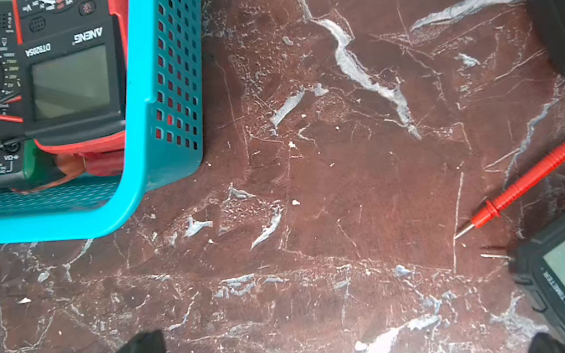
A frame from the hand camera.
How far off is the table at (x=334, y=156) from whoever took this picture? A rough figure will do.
Roughly 27 cm.
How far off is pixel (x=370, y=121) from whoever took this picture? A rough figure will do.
Roughly 26 cm.
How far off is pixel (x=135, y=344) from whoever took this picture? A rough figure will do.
Roughly 10 cm.
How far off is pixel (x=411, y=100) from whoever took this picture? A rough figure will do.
Roughly 25 cm.
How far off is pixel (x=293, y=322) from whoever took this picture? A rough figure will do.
Roughly 28 cm.
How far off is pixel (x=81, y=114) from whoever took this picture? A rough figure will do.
Roughly 24 cm.
